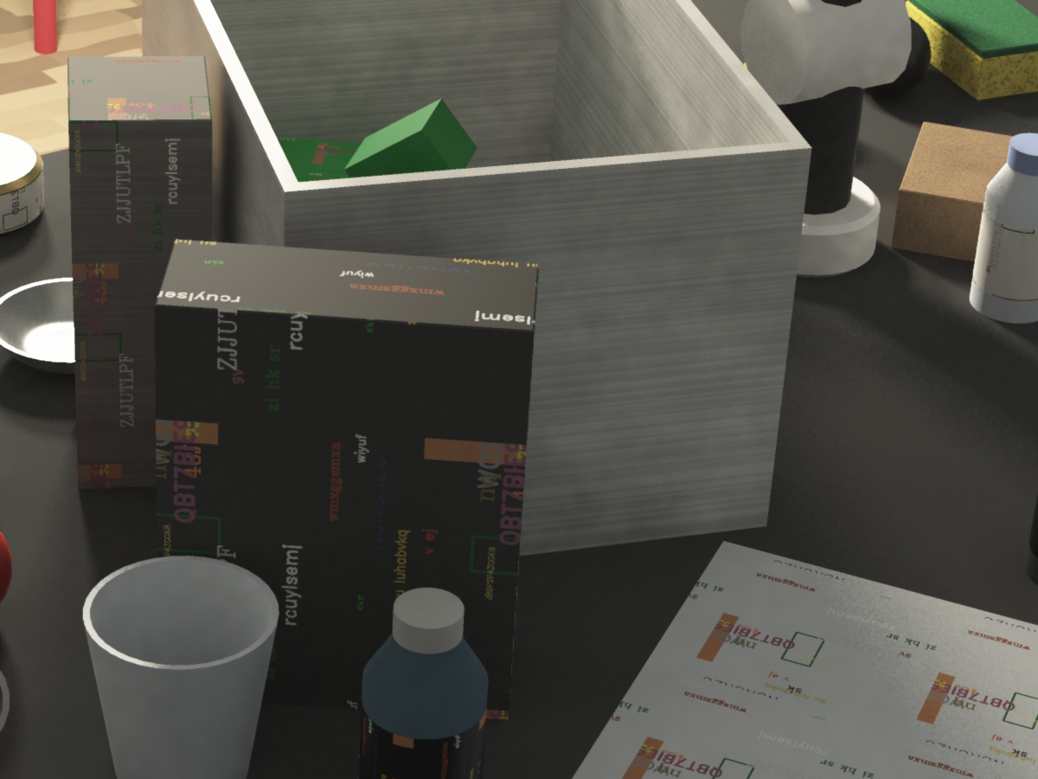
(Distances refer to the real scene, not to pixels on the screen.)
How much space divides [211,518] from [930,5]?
0.888 m

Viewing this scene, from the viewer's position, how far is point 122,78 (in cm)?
145.2

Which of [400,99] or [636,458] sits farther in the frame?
[400,99]

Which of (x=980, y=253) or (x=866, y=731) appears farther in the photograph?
(x=980, y=253)

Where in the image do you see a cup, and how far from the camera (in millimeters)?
[185,699], 1257 millimeters

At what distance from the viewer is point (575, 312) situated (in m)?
1.420

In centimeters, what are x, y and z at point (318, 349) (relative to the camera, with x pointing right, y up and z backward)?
(-8.7, 1.8, -127.0)

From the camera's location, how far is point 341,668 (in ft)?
4.455

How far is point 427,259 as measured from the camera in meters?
1.311

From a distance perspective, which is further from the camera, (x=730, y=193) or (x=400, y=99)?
(x=400, y=99)

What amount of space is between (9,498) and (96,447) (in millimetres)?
52

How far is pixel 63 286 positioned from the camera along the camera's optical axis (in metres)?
1.661

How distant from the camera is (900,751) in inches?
53.77

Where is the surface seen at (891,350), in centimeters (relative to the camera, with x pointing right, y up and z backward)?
(21.6, 2.3, -168.9)

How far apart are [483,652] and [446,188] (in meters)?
0.217

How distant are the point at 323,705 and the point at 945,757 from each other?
0.292 meters

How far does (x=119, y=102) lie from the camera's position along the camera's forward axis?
1428 millimetres

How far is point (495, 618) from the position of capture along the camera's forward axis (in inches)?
52.73
